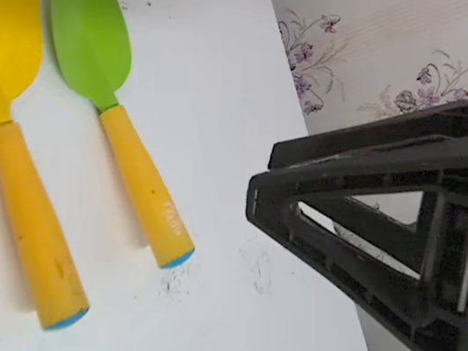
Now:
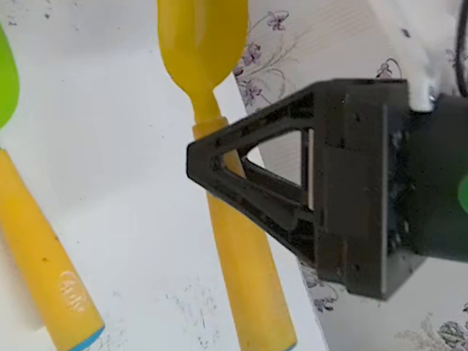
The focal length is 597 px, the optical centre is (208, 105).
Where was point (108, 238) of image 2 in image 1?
[190, 189]
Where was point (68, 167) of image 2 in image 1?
[162, 127]
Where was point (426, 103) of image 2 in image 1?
moved
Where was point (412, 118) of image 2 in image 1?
moved
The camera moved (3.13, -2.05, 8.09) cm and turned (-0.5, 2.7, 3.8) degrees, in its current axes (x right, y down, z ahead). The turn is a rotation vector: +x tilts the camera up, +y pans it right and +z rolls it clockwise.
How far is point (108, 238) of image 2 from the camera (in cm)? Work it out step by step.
Same point in image 1: (190, 189)
Lens distortion: small, but non-square pixels can throw off triangulation
Depth ≈ 37.7 cm
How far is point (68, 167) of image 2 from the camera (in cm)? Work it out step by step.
Same point in image 1: (162, 127)
Lens distortion: small
Corrected for the turn = (162, 127) rotated by (0.5, -2.7, -3.8) degrees = (135, 126)
Parallax in x = 135 - 68 = 67 px
Pixels from centre = 135 - 208 = -73 px
Depth = (focal length · move right - pixels from centre · move ahead) / parallax = (597 · 3.13 - (-73) · 8.09) / 67 = (1868.61 - (-590.57)) / 67 = 2459.18 / 67 = 36.7 cm
